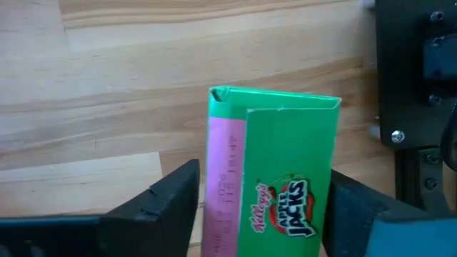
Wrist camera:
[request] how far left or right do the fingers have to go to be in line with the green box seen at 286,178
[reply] 0.6 centimeters right
